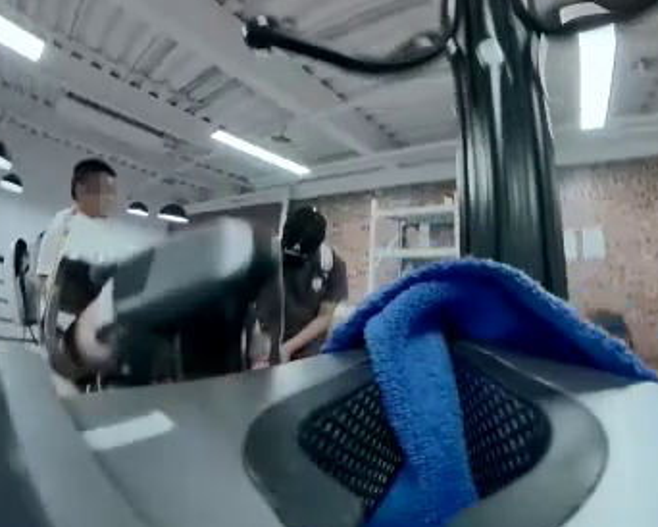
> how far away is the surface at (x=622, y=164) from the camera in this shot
1.81 metres
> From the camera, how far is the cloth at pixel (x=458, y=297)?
0.10 metres
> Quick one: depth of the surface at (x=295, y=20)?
1.82 metres
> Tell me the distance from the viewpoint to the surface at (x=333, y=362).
0.10 metres
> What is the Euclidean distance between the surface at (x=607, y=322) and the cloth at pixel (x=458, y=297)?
3.27 metres
